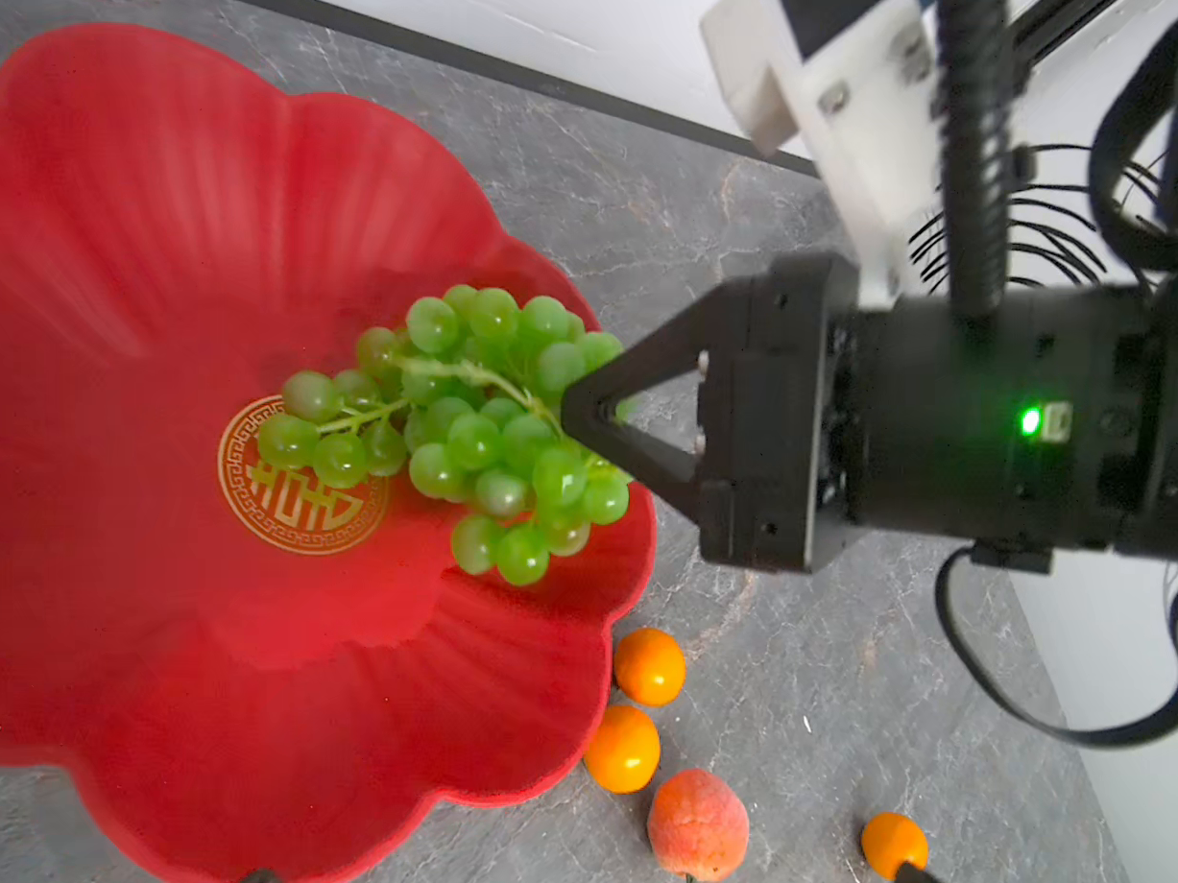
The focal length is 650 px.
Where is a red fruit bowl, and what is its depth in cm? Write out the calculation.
Location: (36, 282)
Opposite edges: (13, 764), (345, 97)
Size in the image = sqrt((345 - 13)^2 + (764 - 97)^2) = 745 px
Actual size: about 22.1 cm
Depth = focal length * actual size / size in the image = 650 * 22.1 / 745 = 19.3 cm
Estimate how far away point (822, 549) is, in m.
0.15
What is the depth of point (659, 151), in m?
0.45
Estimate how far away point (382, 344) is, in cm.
24.0
